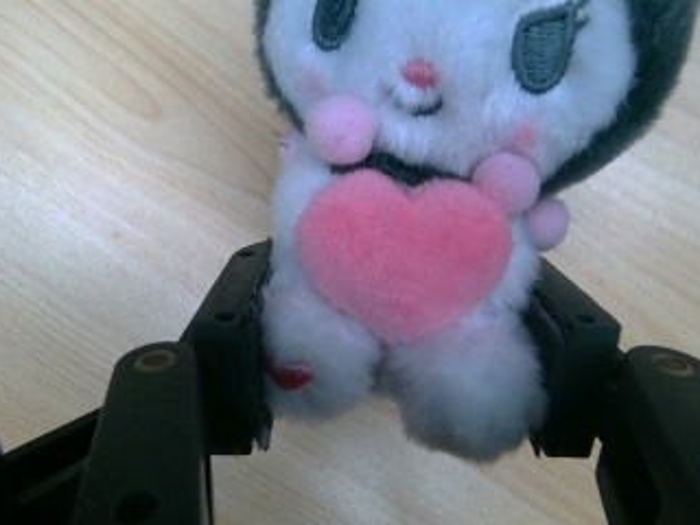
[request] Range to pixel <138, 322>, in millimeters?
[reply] approx. 157 millimeters
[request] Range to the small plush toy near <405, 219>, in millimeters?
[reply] approx. 62 millimeters
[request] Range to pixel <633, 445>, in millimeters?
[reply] approx. 64 millimeters
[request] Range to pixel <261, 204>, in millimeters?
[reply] approx. 155 millimeters
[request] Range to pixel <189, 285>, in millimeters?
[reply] approx. 157 millimeters
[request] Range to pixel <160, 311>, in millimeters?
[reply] approx. 157 millimeters
